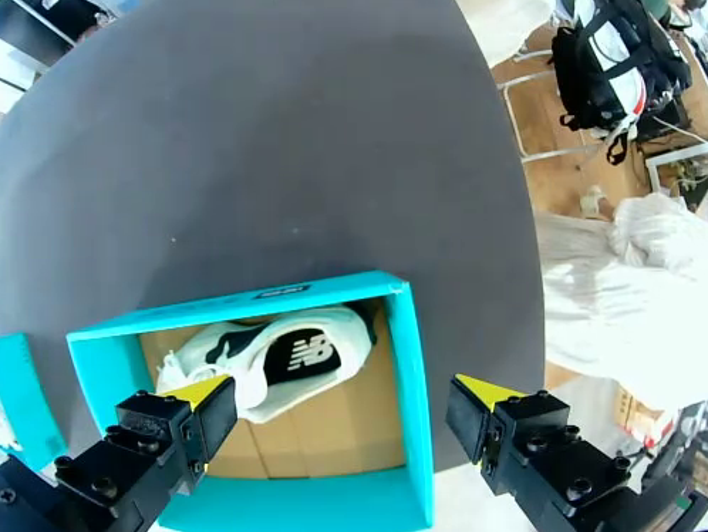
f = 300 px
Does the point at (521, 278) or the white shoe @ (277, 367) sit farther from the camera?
The point at (521, 278).
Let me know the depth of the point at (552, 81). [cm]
111 cm.
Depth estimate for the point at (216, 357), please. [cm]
29 cm.
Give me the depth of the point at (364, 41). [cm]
35 cm.
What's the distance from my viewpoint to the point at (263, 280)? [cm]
36 cm.
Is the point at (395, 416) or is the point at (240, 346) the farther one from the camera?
The point at (395, 416).
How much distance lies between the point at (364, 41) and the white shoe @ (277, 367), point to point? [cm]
45 cm.
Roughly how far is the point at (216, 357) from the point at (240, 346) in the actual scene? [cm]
4 cm.
